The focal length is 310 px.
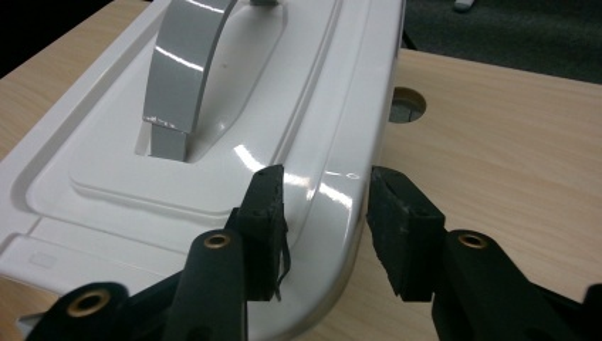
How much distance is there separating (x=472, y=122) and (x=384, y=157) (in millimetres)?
88

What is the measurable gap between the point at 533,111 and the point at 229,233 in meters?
0.313

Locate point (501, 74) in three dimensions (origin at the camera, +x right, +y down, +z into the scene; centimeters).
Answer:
(20.2, -9.6, 30.8)

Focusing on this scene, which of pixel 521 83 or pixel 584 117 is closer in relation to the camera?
pixel 584 117

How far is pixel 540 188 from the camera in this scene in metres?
0.236

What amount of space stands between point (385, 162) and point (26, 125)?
17.18 inches

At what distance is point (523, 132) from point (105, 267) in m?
0.314

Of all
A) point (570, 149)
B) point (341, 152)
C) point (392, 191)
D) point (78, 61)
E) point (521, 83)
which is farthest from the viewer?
point (78, 61)

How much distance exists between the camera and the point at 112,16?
0.516 metres

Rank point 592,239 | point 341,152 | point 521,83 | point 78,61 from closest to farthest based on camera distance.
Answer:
point 341,152 < point 592,239 < point 521,83 < point 78,61

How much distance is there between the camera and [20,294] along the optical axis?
25.5cm

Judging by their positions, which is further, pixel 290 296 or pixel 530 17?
pixel 530 17

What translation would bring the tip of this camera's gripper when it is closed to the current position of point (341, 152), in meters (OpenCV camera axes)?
(0.008, -0.014, 0.013)

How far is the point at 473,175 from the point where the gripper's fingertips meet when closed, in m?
0.192

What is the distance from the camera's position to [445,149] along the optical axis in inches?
10.56

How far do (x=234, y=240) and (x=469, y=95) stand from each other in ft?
1.001

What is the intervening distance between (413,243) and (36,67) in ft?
1.972

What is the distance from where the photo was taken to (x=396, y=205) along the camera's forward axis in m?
0.077

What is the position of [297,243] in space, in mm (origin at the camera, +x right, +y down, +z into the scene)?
(-1, 23, 99)

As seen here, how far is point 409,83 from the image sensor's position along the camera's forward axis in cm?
32.1

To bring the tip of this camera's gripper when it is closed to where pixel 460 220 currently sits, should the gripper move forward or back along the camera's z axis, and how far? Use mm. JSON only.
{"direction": "forward", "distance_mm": 119}

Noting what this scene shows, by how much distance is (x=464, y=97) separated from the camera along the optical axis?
0.978 feet

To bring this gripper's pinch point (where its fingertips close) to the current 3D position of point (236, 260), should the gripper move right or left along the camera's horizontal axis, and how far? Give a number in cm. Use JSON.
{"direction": "left", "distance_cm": 2.2}

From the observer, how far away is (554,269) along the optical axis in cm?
20.3

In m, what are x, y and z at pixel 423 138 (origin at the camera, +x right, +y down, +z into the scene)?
(0.112, -0.029, 0.279)

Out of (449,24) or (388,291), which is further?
(449,24)

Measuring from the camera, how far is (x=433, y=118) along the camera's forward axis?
0.290 meters
